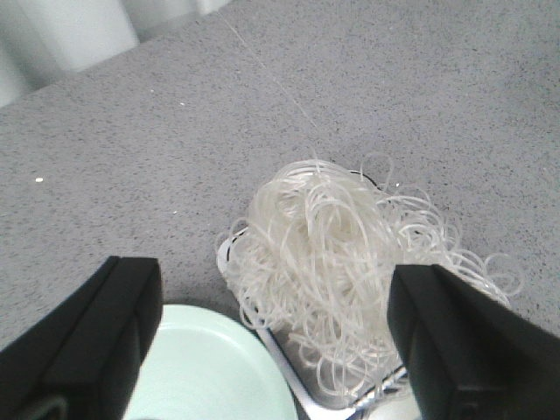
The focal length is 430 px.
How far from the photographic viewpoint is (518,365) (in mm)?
71

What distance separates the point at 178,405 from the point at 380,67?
14.61 inches

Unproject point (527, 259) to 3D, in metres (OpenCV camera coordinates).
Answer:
(0.205, 0.057, 0.360)

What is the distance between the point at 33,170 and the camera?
1.312 ft

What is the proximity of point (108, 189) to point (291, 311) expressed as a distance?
20.8cm

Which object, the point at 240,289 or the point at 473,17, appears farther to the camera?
the point at 473,17

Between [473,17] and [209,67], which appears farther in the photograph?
[473,17]

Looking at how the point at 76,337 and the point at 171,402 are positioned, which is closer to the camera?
the point at 76,337

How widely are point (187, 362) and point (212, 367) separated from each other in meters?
0.019

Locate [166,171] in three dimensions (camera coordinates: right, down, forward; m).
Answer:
(-0.106, -0.017, 0.400)

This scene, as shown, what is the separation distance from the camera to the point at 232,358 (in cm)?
31.4

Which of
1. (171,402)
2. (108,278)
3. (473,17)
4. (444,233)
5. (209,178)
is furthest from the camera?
(473,17)

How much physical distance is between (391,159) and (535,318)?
174mm

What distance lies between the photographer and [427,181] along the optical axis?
0.396 m

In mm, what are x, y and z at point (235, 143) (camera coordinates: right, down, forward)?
(-44, -45, 417)

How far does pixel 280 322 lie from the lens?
30.6 centimetres

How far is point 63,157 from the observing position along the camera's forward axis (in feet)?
1.334

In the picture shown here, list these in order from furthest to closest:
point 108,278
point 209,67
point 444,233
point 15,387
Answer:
1. point 209,67
2. point 444,233
3. point 108,278
4. point 15,387

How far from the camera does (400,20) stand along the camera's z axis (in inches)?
19.60

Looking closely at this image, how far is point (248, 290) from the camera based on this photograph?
0.996 feet

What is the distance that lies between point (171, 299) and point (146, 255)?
0.147 feet

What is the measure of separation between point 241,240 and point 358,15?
320mm

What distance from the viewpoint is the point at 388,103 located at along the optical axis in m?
0.440
